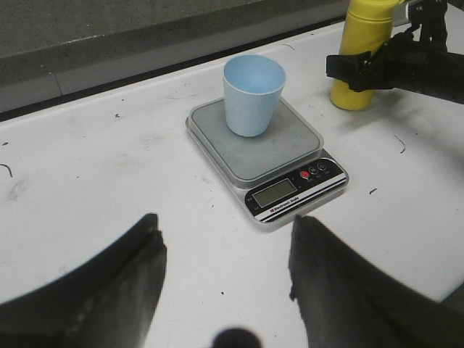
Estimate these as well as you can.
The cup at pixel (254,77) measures 2.5in across.
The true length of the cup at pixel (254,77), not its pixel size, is 3.9in.
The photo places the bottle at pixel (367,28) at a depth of 17.7in.
